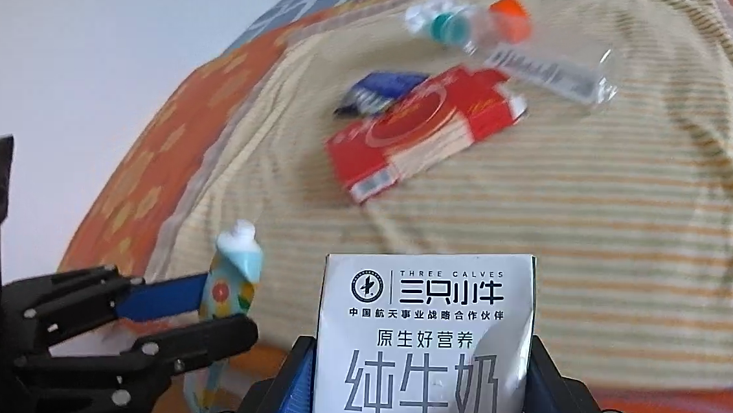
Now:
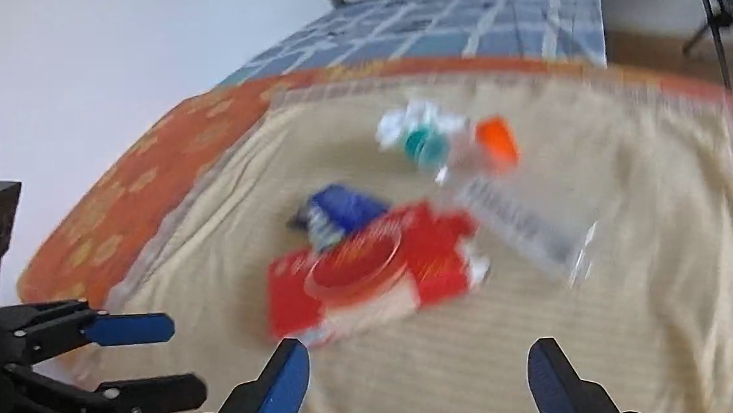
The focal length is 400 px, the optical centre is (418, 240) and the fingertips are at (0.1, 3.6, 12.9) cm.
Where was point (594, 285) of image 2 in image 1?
[619, 110]
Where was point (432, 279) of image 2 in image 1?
[481, 112]
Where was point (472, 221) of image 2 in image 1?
[504, 73]
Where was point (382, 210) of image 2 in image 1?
[422, 78]
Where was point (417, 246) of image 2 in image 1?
[462, 94]
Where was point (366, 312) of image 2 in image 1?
[428, 146]
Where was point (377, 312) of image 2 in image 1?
[437, 145]
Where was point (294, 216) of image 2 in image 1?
[339, 106]
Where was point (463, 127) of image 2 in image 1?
[479, 12]
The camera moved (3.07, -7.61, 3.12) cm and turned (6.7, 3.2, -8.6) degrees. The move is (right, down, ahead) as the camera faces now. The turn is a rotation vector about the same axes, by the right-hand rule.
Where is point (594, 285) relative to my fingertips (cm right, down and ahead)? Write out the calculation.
Same point in image 1: (619, 110)
Lens distortion: too large to triangulate
Depth ~ 24.8 cm
Right of the camera ~ 11.8 cm
Down from the camera ~ 3.0 cm
From the fingertips = (right, down, depth) - fingertips = (11.8, 3.0, 24.8) - (0.1, 3.6, 12.9) = (11.7, -0.6, 11.9) cm
Between the fingers? no
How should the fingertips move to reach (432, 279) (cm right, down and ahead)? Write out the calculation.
Same point in image 1: (481, 112)
Lens distortion: small
Corrected for the turn = (481, 112) rotated by (-6.7, -3.2, 8.6) degrees = (471, 171)
Shift in y = 171 - 279 = -108 px
Pixels from centre = 171 - 240 = -69 px
Depth = (focal length * move down - pixels from centre * move ahead) / shift = (400 * (-7.61) - (-69) * 3.12) / (-108) = (-3044 - (-215.28)) / (-108) = -2828.72 / (-108) = 26.2 cm
Right of the camera = (x - centre x) * depth / focal length = (432 - 418) * 26.2 / 400 = 0.9 cm
Down from the camera = (y - centre y) * depth / focal length = (279 - 240) * 26.2 / 400 = 2.6 cm
From the fingertips = (right, down, depth) - fingertips = (0.9, 2.6, 26.2) - (0.1, 3.6, 12.9) = (0.8, -1.0, 13.3) cm
Between the fingers? no
